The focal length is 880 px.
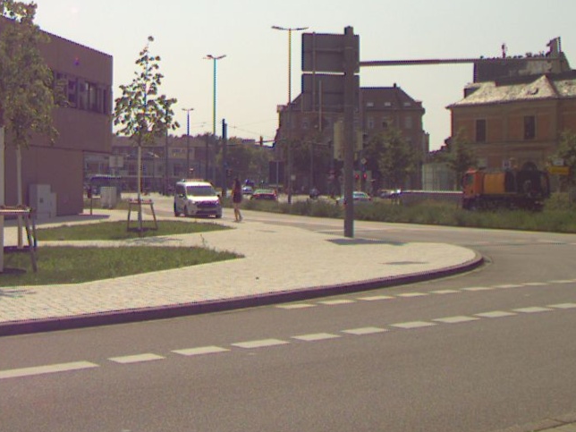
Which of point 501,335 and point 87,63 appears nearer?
point 501,335

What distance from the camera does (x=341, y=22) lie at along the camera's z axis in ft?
91.8

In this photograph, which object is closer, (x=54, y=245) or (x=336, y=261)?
(x=336, y=261)

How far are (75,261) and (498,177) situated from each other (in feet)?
157

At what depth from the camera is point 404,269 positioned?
48.4 ft

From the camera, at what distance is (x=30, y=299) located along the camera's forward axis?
31.8 feet

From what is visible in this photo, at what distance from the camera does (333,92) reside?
28.3 m

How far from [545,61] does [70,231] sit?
1743 centimetres

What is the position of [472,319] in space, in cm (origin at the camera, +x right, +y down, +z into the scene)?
(177, 98, 972)

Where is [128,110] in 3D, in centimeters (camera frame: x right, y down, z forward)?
(-483, -309, 2665)

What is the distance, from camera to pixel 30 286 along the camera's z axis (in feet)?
35.8

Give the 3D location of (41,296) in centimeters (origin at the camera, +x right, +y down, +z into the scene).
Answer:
(-285, 93, 1005)

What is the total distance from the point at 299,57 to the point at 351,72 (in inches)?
70.9

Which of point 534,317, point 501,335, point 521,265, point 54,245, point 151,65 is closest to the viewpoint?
point 501,335

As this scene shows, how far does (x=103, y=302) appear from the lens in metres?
9.44

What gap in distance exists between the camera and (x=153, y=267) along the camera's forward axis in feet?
46.3

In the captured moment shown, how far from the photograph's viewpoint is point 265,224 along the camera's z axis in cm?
2819

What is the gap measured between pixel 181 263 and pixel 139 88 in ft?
44.4

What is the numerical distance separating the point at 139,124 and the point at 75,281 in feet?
49.5

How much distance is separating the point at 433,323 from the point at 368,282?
372 centimetres

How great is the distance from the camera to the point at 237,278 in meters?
12.3

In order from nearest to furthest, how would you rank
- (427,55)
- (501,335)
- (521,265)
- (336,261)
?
1. (501,335)
2. (336,261)
3. (521,265)
4. (427,55)

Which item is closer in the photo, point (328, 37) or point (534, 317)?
point (534, 317)
